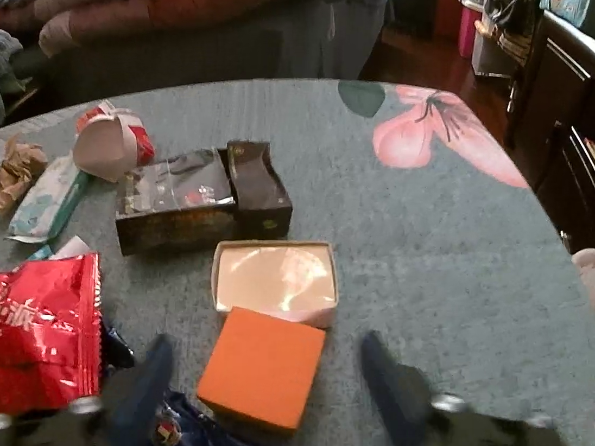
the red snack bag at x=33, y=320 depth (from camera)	0.109 m
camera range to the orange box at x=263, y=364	0.102 m
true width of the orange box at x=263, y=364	0.033 m
